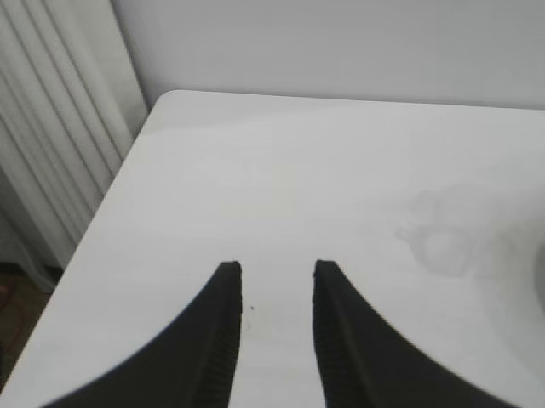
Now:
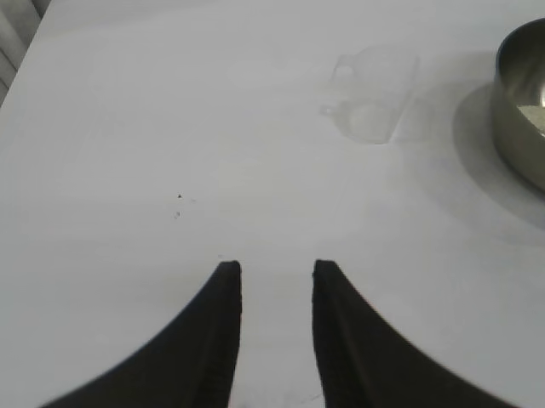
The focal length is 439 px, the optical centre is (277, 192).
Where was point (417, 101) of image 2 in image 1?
[498, 235]
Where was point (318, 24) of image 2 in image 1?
[399, 141]
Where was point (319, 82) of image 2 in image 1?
[398, 203]
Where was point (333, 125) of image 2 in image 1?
[409, 250]
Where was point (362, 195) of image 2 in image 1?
[436, 333]
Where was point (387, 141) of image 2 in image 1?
[464, 275]
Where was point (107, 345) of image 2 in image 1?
out of view
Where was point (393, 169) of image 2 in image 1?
[470, 308]
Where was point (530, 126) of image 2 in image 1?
out of view
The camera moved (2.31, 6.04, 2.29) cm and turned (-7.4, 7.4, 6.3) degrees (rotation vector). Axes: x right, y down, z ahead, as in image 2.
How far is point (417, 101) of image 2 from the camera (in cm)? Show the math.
Match in image 1: (498, 235)
Lens distortion: small
With the camera's turn undone = (498, 235) rotated by (7.4, -7.4, -6.3) degrees = (431, 157)
Disparity in y = 157 - 101 = 56 px
Pixels from centre = 157 - 192 = -35 px
Depth = (focal length * move down - pixels from centre * move ahead) / disparity = (439 * 6.04 - (-35) * 2.29) / 56 = (2651.56 - (-80.15)) / 56 = 2731.71 / 56 = 48.8 cm
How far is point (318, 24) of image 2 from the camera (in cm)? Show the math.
Match in image 1: (399, 141)
Lens distortion: small
With the camera's turn undone = (399, 141) rotated by (7.4, -7.4, -6.3) degrees = (333, 74)
Disparity in y = 74 - 24 = 50 px
Pixels from centre = 74 - 192 = -118 px
Depth = (focal length * move down - pixels from centre * move ahead) / disparity = (439 * 6.04 - (-118) * 2.29) / 50 = (2651.56 - (-270.22)) / 50 = 2921.78 / 50 = 58.4 cm
